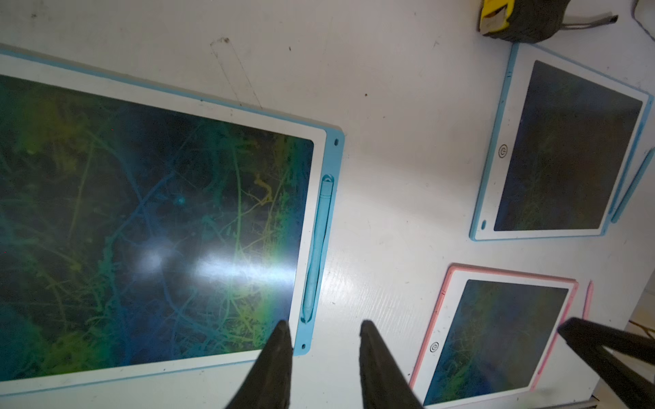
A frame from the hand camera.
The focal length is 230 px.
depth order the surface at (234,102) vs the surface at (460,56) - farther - The surface at (460,56)
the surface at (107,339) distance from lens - 155 mm
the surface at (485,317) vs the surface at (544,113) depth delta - 43 mm
